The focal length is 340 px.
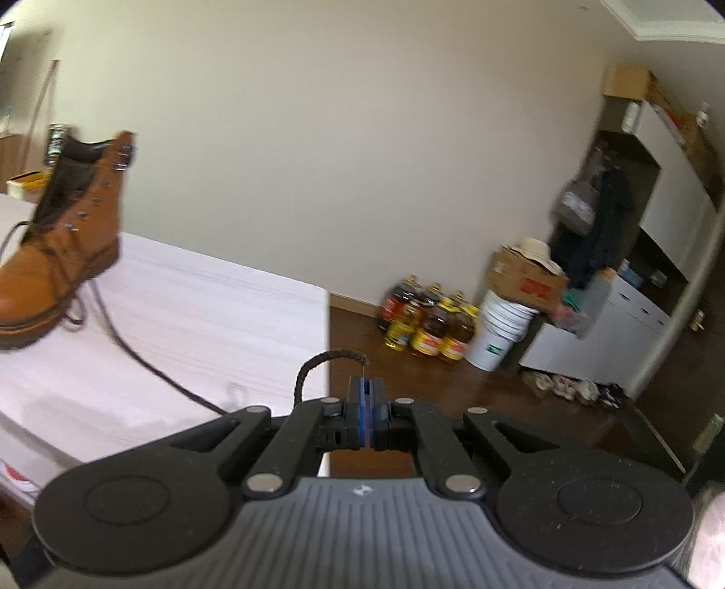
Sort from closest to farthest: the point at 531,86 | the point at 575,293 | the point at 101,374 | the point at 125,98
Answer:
the point at 101,374 → the point at 125,98 → the point at 531,86 → the point at 575,293

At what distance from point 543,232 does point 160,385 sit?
7.302ft

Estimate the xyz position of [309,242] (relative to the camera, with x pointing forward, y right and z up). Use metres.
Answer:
(1.797, -0.294, 0.366)

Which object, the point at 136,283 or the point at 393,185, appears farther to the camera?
the point at 393,185

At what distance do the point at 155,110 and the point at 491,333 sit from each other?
7.481ft

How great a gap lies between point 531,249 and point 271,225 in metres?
1.46

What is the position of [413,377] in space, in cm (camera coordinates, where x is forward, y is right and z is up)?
(166.9, 25.2, -34.2)

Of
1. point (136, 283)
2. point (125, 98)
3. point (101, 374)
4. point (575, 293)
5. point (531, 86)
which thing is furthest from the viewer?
point (575, 293)

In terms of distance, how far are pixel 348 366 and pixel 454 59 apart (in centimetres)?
168.0

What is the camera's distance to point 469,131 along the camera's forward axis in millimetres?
1588

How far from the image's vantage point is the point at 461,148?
1.63 metres

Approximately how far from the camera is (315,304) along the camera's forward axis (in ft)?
1.57

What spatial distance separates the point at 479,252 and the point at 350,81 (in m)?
1.23

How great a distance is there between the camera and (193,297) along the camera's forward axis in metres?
0.38

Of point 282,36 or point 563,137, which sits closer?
point 282,36

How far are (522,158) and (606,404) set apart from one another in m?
2.02

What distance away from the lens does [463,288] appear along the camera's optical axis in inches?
81.15

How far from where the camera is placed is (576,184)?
1.72m

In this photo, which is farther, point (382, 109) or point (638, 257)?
point (638, 257)

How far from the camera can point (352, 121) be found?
1.51m

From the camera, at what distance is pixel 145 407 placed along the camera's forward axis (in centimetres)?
21.9

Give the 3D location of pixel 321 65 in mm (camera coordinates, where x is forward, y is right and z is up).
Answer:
(1339, -209, 1206)

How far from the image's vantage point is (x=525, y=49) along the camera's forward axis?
1339 millimetres
